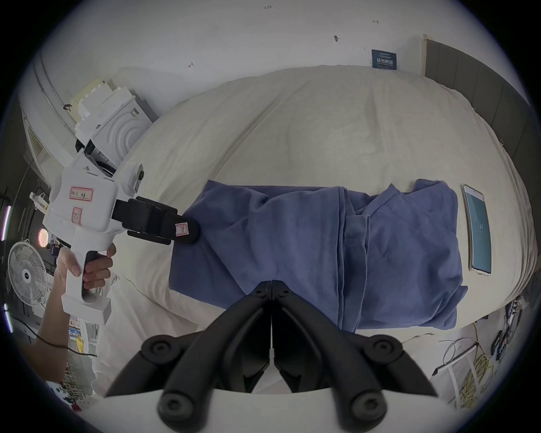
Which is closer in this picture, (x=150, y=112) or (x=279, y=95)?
(x=279, y=95)

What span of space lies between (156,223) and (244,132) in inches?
11.18

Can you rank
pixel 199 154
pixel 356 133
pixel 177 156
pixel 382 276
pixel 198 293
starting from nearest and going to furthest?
1. pixel 382 276
2. pixel 198 293
3. pixel 356 133
4. pixel 199 154
5. pixel 177 156

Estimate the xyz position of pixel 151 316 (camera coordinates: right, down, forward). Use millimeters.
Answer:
(-290, 244, 269)

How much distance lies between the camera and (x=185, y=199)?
296 mm

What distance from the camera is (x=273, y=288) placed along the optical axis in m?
0.091

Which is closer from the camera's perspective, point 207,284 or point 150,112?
point 207,284

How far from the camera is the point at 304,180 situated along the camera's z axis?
0.240 metres

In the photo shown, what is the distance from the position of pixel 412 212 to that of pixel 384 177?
0.089 m

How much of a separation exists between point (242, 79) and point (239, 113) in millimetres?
657

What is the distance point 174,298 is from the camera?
22.2 centimetres

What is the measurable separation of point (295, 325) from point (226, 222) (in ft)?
0.578

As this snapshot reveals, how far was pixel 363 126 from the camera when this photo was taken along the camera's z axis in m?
0.259

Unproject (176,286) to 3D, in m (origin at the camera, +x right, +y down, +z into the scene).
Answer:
(-0.146, 0.109, 0.206)

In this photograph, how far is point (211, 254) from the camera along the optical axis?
0.212 metres

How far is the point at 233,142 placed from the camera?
33.6cm

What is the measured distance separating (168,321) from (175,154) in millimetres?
452

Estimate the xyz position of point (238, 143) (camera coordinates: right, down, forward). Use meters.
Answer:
(-0.071, -0.164, 0.329)

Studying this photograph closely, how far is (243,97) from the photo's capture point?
0.491 metres

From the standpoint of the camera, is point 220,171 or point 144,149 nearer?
point 220,171

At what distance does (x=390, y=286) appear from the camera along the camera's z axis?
11.9cm

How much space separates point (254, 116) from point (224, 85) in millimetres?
722

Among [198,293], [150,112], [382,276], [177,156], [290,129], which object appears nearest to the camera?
[382,276]
